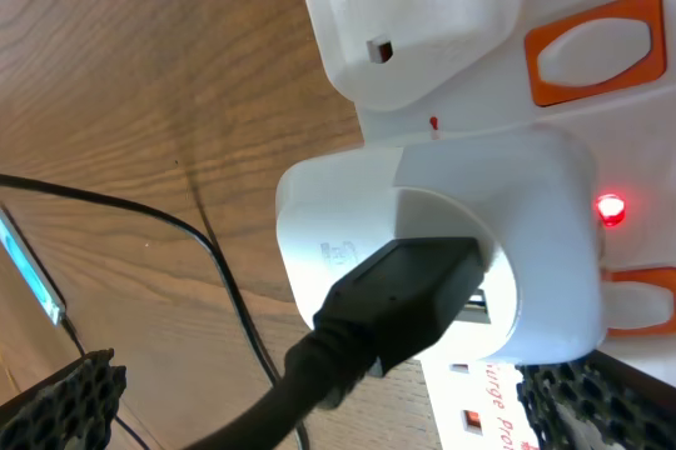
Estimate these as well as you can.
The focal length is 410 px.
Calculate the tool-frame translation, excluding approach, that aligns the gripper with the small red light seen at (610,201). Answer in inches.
right: 2.5 inches and up: 1.6 inches

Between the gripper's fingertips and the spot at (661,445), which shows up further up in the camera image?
the gripper's fingertips

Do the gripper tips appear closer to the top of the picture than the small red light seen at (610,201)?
no

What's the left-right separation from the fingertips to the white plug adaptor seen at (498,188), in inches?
right: 1.3 inches

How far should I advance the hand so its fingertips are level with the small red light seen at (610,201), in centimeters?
0.5 centimeters

